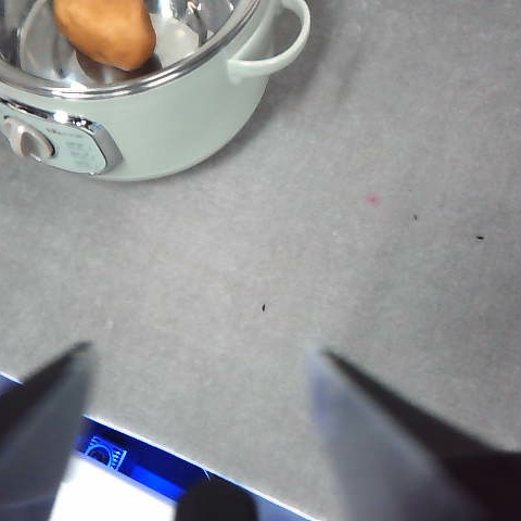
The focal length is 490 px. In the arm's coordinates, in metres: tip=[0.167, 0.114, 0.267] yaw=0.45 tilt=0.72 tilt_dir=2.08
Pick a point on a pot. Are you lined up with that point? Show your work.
Pot: pixel (72, 113)
Where the gripper would land if lowered straight down: (224, 407)
Offset right in the picture ≈ -0.097 m
Offset up in the picture ≈ 0.178 m
Picture right, in the arm's axes = (cos(yaw), sin(yaw)) = (cos(0.45), sin(0.45)) = (0.900, 0.435)
Picture up, in the arm's axes = (-sin(yaw), cos(yaw)) = (-0.435, 0.900)
Move = offset right × picture right + offset up × picture up = -0.097 × (0.900, 0.435) + 0.178 × (-0.435, 0.900) = (-0.165, 0.118) m
Target = tip + move = (0.167, 0.114) + (-0.165, 0.118) = (0.002, 0.232) m
Length of the move = √((-0.165)² + 0.118²) = 0.203 m
Lined up (within 0.02 m)? 0.203 ≥ 0.02, so no
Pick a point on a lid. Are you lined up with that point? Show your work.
Lid: pixel (11, 38)
Where the gripper would land if lowered straight down: (224, 407)
Offset right in the picture ≈ -0.175 m
Offset up in the picture ≈ 0.289 m
Picture right, in the arm's axes = (cos(yaw), sin(yaw)) = (cos(0.45), sin(0.45)) = (0.900, 0.435)
Picture up, in the arm's axes = (-sin(yaw), cos(yaw)) = (-0.435, 0.900)
Move = offset right × picture right + offset up × picture up = -0.175 × (0.900, 0.435) + 0.289 × (-0.435, 0.900) = (-0.283, 0.184) m
Target = tip + move = (0.167, 0.114) + (-0.283, 0.184) = (-0.116, 0.298) m
Length of the move = √((-0.283)² + 0.184²) = 0.338 m
Lined up (within 0.02 m)? 0.338 ≥ 0.02, so no
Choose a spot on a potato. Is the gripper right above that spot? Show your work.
Potato: pixel (112, 32)
Where the gripper would land if lowered straight down: (224, 407)
Offset right in the picture ≈ -0.080 m
Offset up in the picture ≈ 0.258 m
Picture right, in the arm's axes = (cos(yaw), sin(yaw)) = (cos(0.45), sin(0.45)) = (0.900, 0.435)
Picture up, in the arm's axes = (-sin(yaw), cos(yaw)) = (-0.435, 0.900)
Move = offset right × picture right + offset up × picture up = -0.080 × (0.900, 0.435) + 0.258 × (-0.435, 0.900) = (-0.184, 0.197) m
Target = tip + move = (0.167, 0.114) + (-0.184, 0.197) = (-0.017, 0.311) m
Length of the move = √((-0.184)² + 0.197²) = 0.270 m
Lined up (within 0.02 m)? 0.270 ≥ 0.02, so no
